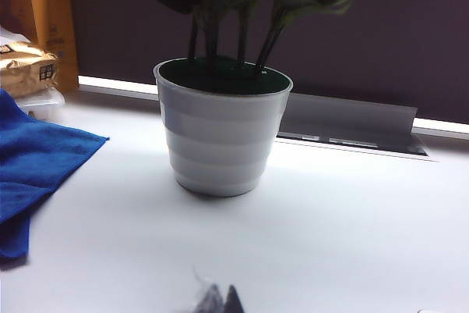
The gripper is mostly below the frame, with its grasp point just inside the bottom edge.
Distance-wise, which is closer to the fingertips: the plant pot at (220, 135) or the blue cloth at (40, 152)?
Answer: The plant pot is closer.
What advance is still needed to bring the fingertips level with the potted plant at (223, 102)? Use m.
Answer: 0.263 meters or so.
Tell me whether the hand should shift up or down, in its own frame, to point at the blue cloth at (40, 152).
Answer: In gripper coordinates, pointing straight at the blue cloth at (40, 152) requires the gripper to move down.
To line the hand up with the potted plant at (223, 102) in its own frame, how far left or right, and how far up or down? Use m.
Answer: It's 0.025 meters to the left and 0.041 meters down.
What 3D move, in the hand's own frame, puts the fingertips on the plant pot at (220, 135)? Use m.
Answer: The TCP reaches the plant pot at (220, 135) after a tool-frame translation of 0.030 meters to the left, 0.078 meters down and 0.267 meters forward.
